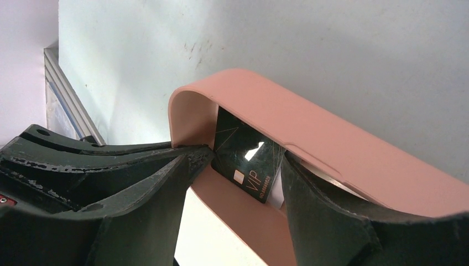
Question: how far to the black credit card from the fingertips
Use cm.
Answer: ~1.6 centimetres

